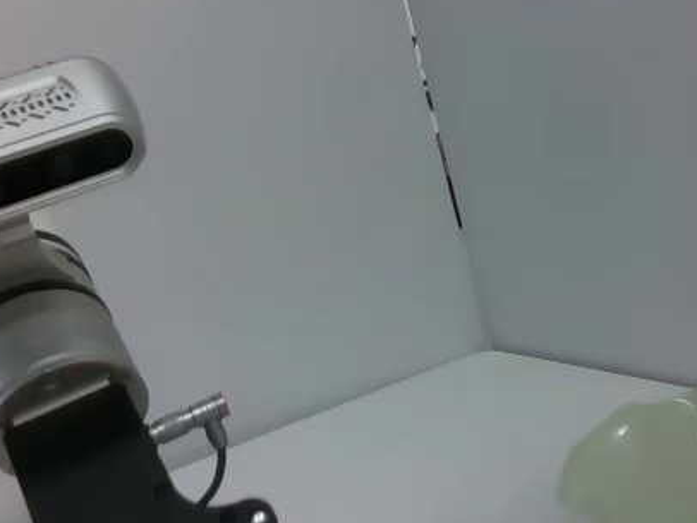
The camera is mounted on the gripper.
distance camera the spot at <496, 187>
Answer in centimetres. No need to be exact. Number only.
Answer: 98
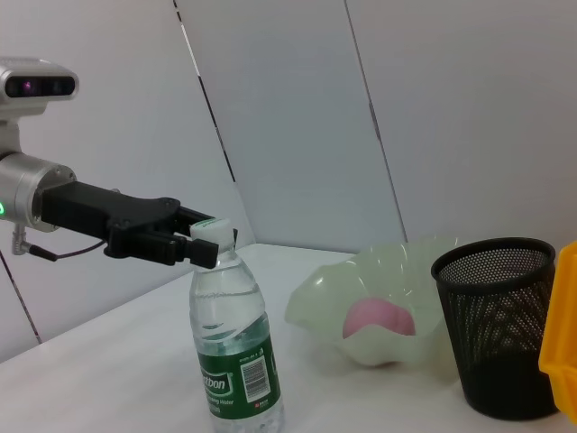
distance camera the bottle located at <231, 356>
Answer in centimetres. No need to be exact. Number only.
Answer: 42
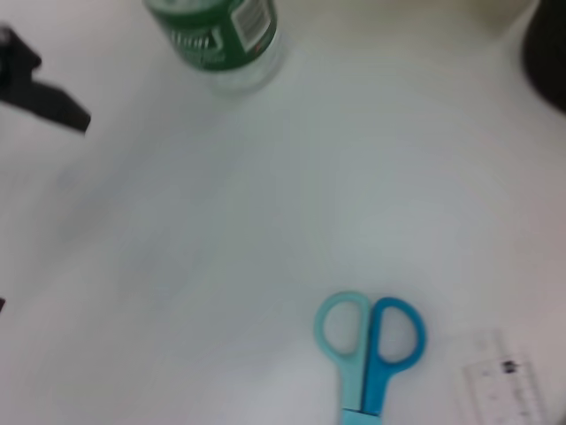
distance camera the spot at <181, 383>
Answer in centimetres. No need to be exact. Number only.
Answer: 27
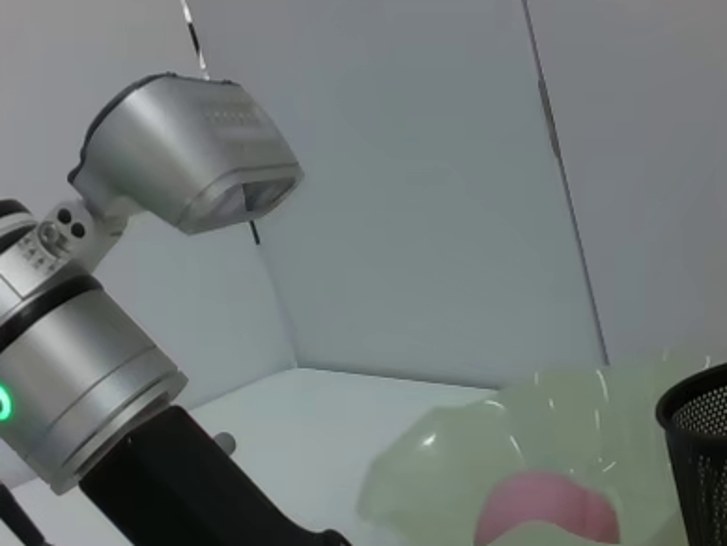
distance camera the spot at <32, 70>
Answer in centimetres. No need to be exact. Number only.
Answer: 95
